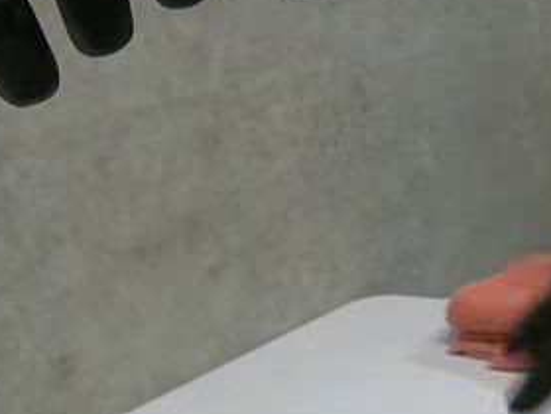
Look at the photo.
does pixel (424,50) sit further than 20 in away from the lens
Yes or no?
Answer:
Yes.
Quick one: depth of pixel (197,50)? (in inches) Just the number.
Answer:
34.6
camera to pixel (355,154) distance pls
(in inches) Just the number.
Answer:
41.0
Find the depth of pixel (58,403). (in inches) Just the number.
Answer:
30.0
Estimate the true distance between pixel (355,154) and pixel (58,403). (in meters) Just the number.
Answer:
0.501
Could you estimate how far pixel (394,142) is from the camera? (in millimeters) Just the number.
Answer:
1093
